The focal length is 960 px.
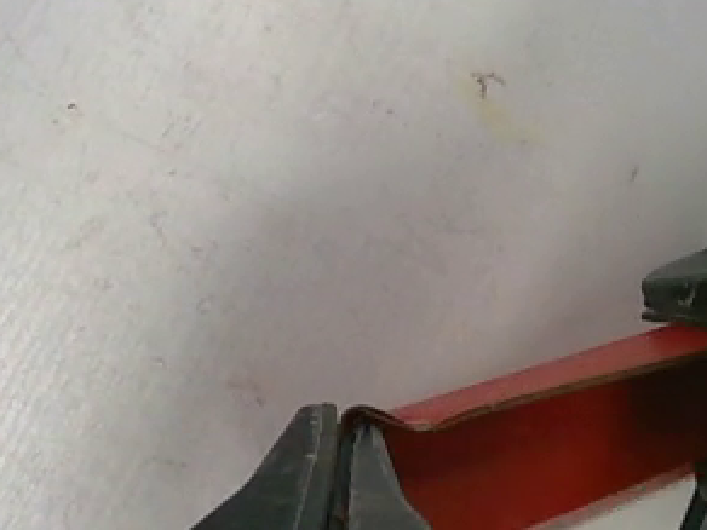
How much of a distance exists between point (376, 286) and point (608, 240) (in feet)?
0.22

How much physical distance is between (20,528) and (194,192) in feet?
0.29

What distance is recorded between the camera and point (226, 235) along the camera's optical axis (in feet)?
0.76

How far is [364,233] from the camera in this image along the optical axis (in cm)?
24.2

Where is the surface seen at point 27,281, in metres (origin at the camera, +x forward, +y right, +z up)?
(0.219, -0.074, -0.004)

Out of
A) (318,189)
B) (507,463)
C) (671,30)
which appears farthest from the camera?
(671,30)

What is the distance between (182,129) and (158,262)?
0.108ft

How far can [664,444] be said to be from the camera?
7.71 inches

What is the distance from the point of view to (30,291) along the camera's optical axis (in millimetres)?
219

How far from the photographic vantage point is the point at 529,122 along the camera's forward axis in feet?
0.85

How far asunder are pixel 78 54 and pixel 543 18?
0.403 feet

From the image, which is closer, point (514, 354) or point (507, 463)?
point (507, 463)

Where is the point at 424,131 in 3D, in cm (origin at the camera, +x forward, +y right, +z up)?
(25.0, 1.9, 3.4)

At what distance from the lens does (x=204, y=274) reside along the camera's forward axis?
9.07 inches

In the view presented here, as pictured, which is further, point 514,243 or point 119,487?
point 514,243

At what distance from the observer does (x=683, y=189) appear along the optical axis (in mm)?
269

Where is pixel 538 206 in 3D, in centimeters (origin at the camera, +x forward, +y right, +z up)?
(25.6, 5.0, 1.5)

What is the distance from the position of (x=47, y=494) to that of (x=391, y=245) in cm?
10.2

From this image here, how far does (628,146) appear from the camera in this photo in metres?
0.27

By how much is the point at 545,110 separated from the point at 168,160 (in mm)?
102

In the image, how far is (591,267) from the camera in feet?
0.85

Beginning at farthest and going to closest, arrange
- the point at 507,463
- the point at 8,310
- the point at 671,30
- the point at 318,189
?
the point at 671,30 → the point at 318,189 → the point at 8,310 → the point at 507,463

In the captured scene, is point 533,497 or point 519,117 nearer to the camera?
point 533,497
